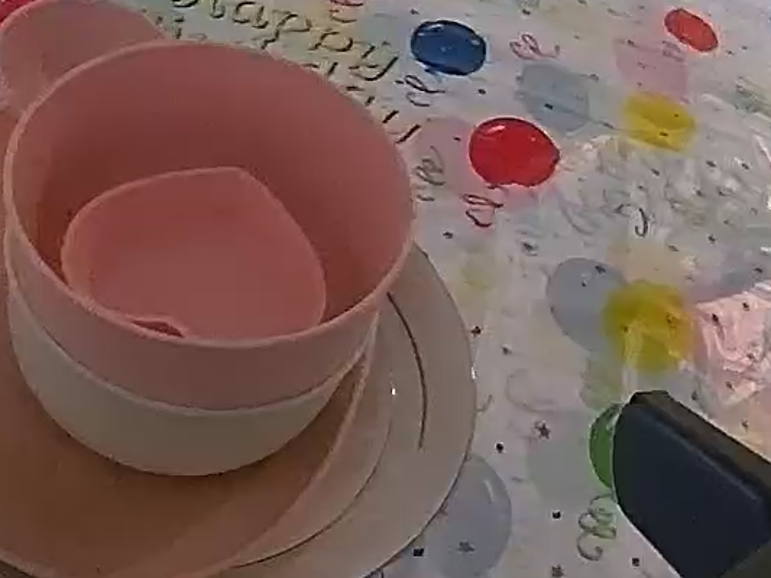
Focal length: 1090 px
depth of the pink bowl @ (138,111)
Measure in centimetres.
33.0
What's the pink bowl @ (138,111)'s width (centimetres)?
11.2
